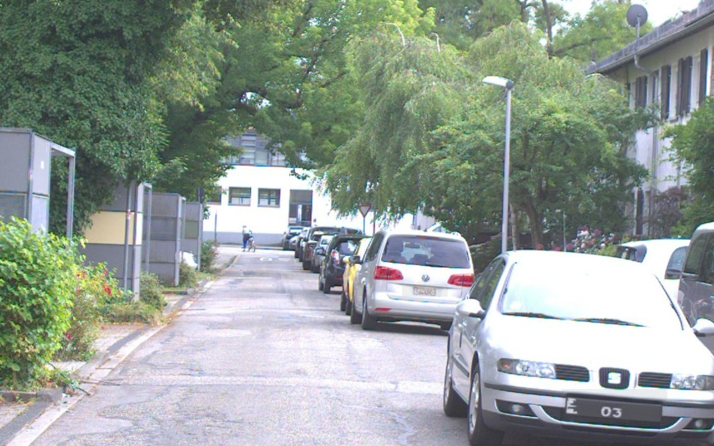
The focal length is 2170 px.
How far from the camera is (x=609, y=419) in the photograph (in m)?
14.7

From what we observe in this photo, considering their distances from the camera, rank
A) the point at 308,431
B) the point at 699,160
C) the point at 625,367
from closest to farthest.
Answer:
the point at 625,367 < the point at 308,431 < the point at 699,160

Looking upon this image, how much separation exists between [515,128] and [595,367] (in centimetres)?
3059

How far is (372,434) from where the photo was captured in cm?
1590

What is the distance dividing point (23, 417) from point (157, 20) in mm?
17317

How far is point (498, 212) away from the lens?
55805 mm

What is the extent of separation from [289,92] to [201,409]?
2158 inches

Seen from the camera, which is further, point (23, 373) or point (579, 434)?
point (23, 373)

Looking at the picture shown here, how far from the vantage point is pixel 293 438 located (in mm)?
15526

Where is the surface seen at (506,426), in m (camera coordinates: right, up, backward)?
(1.04, -1.40, -15.00)

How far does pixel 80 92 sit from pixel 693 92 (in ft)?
63.1

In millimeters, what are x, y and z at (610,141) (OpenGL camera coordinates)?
(5351, 1707, -45869)

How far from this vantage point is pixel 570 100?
44.5 metres

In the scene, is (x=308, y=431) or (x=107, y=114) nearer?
(x=308, y=431)

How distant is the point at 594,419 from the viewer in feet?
48.2

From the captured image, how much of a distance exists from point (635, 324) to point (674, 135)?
34.5 m

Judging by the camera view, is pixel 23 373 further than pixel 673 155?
No

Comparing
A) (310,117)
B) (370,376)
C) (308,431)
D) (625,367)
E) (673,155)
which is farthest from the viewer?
(310,117)

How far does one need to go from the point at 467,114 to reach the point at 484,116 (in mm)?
812

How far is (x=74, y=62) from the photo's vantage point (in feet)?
110

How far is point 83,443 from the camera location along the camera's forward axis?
15.0 meters

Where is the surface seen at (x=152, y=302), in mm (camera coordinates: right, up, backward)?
(-3219, -1246, -34050)

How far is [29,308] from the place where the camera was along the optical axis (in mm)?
18189
